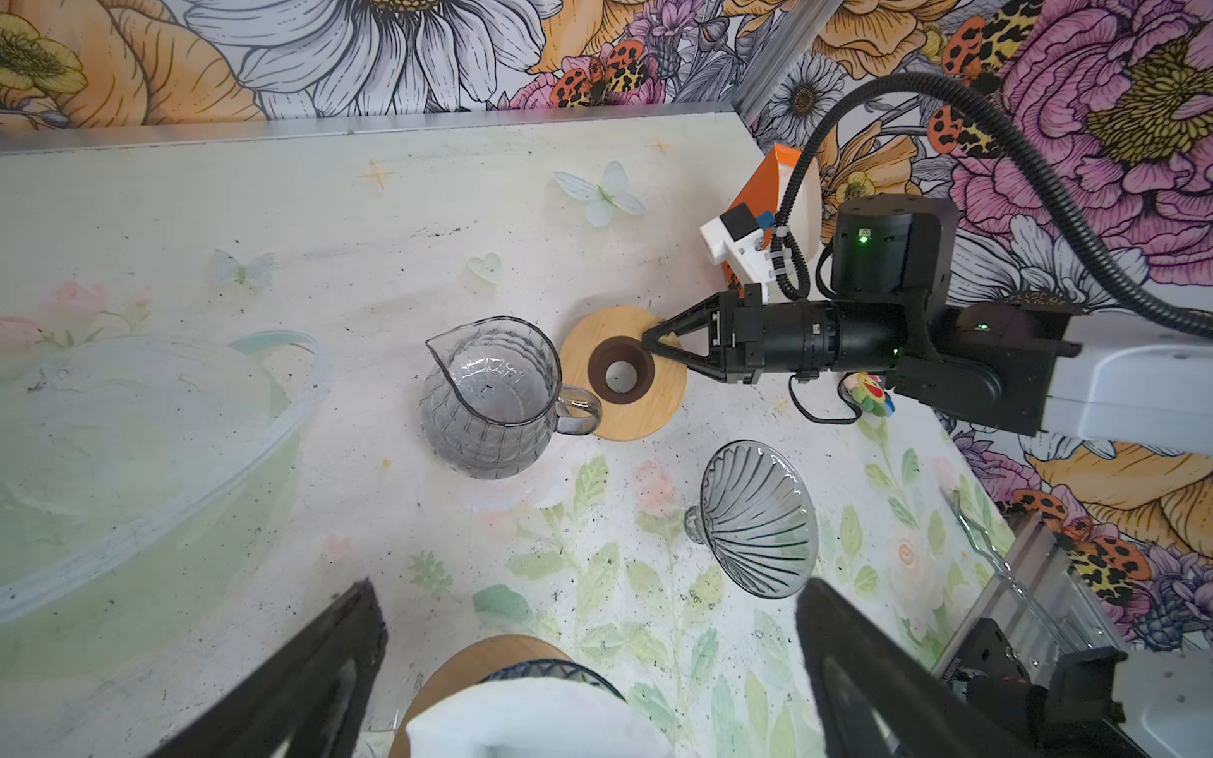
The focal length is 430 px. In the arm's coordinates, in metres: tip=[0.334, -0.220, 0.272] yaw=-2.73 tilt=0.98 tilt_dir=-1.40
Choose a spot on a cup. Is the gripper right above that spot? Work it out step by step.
Cup: pixel (564, 670)
Going straight down, the gripper lands at: (469, 604)
Gap right in the picture ≈ 0.016 m
Gap up in the picture ≈ -0.019 m
Picture right, in the arm's axes = (cos(yaw), sin(yaw)) = (cos(-2.73), sin(-2.73)) = (-0.916, -0.400)
Picture up, in the arm's axes = (-sin(yaw), cos(yaw)) = (0.400, -0.916)
Move = gap right × picture right + gap up × picture up = 0.016 × (-0.916, -0.400) + (-0.019) × (0.400, -0.916) = (-0.022, 0.011) m
Goal = tip + move = (0.334, -0.220) + (-0.022, 0.011) = (0.312, -0.209) m
Length of the move = √((-0.022)² + 0.011²) = 0.025 m
Lined up (within 0.02 m)? 0.025 ≥ 0.02, so no
